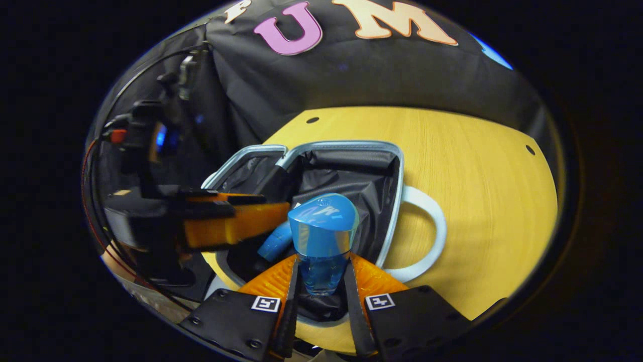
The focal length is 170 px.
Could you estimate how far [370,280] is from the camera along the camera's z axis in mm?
88

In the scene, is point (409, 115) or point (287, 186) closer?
point (287, 186)

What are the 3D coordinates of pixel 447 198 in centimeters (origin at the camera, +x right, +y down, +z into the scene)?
(23.9, 2.8, 23.9)

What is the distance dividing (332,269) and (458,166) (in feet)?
1.213

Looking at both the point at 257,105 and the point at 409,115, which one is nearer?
the point at 409,115

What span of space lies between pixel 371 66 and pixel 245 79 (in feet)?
2.032

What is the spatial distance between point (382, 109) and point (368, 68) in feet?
0.649

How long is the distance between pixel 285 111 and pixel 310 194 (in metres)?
0.623

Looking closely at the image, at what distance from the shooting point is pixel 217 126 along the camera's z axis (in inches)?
27.33

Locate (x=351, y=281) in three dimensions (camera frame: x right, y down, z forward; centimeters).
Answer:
(2.0, 7.2, 8.8)

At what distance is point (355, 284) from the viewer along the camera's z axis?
0.084m

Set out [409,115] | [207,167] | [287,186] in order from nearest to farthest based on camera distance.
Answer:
[287,186] < [409,115] < [207,167]

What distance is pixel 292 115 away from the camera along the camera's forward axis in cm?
74.7

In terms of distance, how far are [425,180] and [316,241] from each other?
292 mm

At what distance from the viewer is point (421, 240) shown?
8.28 inches

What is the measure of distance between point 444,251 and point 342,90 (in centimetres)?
66.2

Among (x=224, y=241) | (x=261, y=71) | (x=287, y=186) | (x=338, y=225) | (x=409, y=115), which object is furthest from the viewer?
(x=261, y=71)

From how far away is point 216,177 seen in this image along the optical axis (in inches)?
15.26

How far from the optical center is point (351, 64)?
417 millimetres

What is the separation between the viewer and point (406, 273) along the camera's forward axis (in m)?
0.171

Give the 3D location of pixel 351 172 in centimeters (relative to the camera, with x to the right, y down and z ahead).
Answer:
(6.5, -3.2, 34.0)

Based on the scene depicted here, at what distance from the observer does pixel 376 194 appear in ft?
0.953
